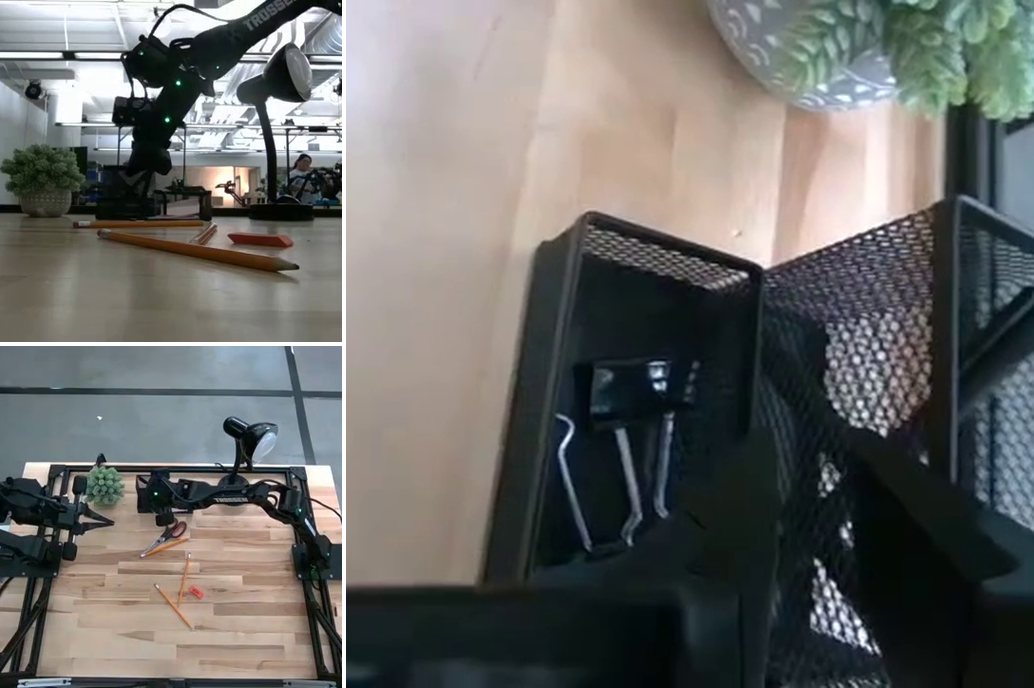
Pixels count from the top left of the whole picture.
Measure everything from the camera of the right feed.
<question>How far into the scene is the dark binder clip at [625, 392], counting from the camera, in centimeters? Just the number.</question>
<answer>17</answer>
<question>Is the spot at [731, 570] in front of the spot at [379, 45], as seen from the camera? True or false?</question>
<answer>True</answer>
<question>Which object has the greater depth, the spot at [585, 440] or the spot at [539, 421]?</question>
<answer>spot at [585, 440]</answer>
<question>Find the distance between the spot at [958, 272] and the camera. (in centimeters) Just the number.</question>
<answer>11</answer>
<question>How far would I have to move to get from the dark binder clip at [625, 392] to the spot at [434, 96] in a straight line, in centimeters? Just the number.</question>
<answer>9</answer>
<question>Depth estimate for the spot at [434, 96], please. (in centimeters) Just the number.</question>
<answer>16</answer>
<question>How far is the spot at [486, 33] from me, looking through this camera, in centimeters? Just the number.</question>
<answer>17</answer>
